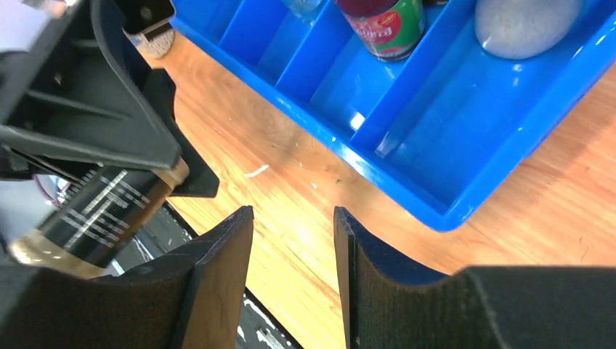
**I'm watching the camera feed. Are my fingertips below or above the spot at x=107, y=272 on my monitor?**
Above.

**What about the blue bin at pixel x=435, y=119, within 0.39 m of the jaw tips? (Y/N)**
Y.

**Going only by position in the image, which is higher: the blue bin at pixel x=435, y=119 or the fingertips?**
The blue bin at pixel x=435, y=119.

